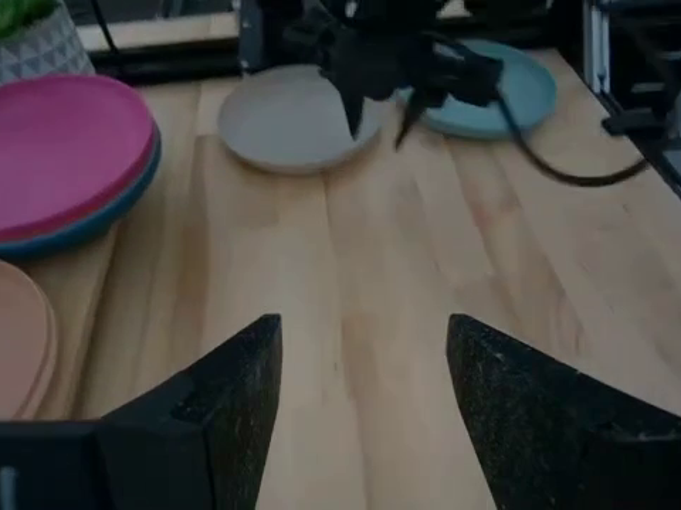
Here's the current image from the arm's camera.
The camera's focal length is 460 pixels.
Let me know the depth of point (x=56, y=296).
32.9 centimetres.
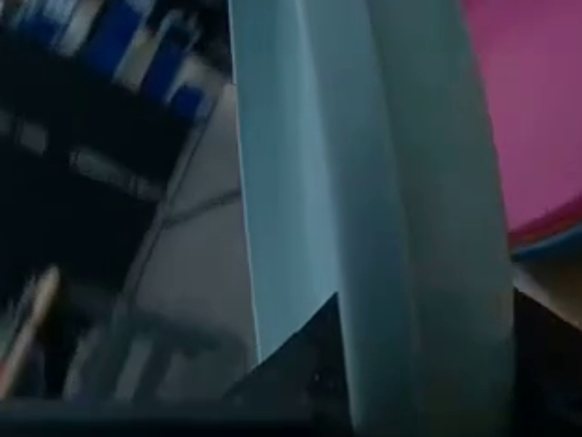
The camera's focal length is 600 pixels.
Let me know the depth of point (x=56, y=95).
359.9 centimetres.
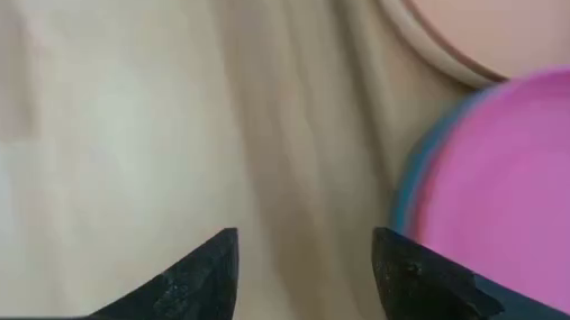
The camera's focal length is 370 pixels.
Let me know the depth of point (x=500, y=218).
18.2 centimetres.
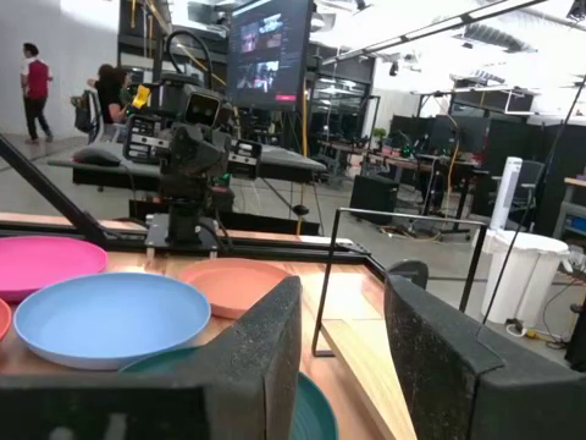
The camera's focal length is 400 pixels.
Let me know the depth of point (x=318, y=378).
43.2 centimetres.
